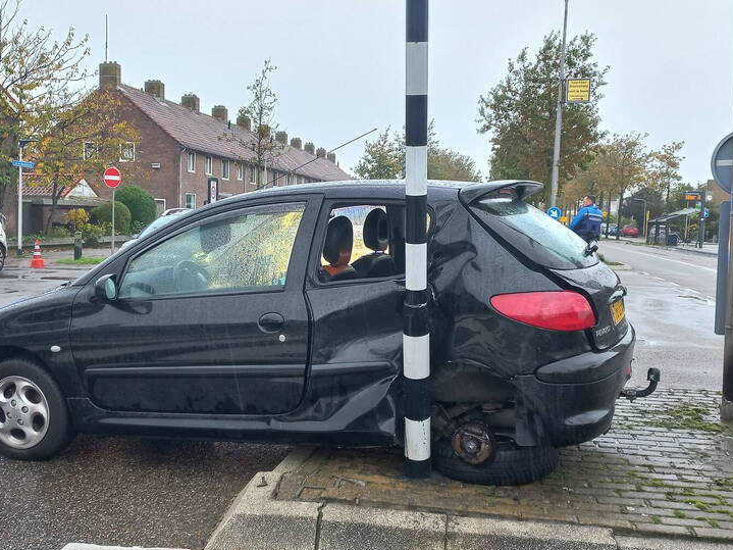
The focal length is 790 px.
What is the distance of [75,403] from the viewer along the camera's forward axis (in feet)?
14.9

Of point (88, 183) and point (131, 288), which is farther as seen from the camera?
point (88, 183)

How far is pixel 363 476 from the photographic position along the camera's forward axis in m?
4.10

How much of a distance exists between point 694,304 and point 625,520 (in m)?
12.6

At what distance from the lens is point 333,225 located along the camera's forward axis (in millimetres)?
4316

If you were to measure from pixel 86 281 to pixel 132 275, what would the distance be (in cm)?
30

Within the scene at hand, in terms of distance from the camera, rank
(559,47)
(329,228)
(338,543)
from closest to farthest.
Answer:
(338,543), (329,228), (559,47)

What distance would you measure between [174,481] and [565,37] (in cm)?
2810

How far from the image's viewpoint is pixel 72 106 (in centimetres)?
3184

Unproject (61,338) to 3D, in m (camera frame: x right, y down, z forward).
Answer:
(-1.75, 0.36, 4.48)

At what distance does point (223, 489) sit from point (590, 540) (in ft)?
6.63

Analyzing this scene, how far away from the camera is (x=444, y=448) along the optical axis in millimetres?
4099

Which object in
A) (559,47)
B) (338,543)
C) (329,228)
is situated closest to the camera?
(338,543)

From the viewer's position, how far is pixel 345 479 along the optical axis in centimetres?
403

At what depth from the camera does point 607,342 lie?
13.2ft

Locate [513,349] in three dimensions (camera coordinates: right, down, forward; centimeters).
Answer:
(70, 36, 382)

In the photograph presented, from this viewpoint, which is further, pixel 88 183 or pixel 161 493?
pixel 88 183

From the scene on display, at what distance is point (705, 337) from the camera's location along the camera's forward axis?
10922 millimetres

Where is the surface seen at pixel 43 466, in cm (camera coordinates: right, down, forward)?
(-193, 114, 465)

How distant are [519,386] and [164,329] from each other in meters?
1.92

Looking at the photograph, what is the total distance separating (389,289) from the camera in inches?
161

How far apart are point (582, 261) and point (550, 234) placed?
22 centimetres

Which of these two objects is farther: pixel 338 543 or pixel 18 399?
pixel 18 399
